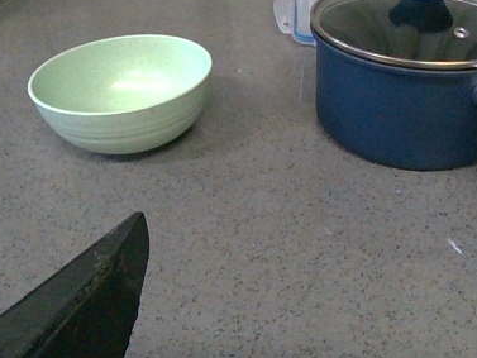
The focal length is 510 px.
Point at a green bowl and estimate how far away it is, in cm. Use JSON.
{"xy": [124, 94], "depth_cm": 44.1}
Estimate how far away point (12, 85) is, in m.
0.49
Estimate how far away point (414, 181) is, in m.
0.36
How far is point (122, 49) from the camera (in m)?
0.44
